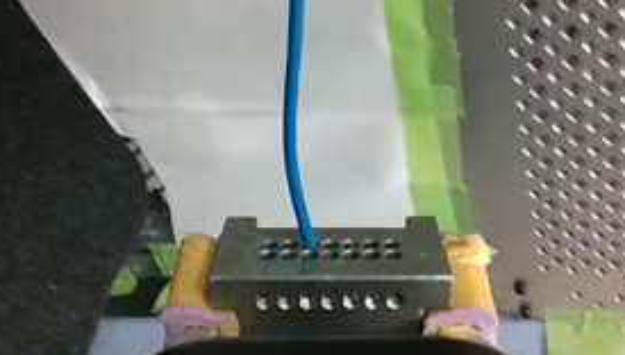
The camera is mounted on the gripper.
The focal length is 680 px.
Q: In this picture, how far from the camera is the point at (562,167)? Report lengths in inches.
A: Roughly 17.9 inches
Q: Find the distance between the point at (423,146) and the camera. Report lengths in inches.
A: Roughly 18.9 inches
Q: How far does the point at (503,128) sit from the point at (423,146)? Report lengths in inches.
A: Roughly 2.3 inches
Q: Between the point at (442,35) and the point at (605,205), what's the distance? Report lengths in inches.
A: Roughly 6.6 inches
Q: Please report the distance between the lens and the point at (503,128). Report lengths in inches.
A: Roughly 17.7 inches
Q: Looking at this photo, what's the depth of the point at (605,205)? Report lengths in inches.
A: Roughly 18.3 inches
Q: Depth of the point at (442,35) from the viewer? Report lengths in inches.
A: Roughly 16.4 inches
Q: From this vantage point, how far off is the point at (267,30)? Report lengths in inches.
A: Roughly 18.3 inches
